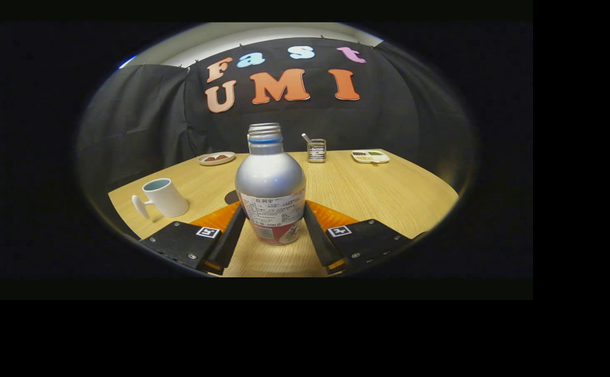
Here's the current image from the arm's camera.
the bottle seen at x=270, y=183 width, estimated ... 2.4 inches
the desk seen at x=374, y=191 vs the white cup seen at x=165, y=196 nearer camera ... The white cup
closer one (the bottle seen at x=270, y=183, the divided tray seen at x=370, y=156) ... The bottle
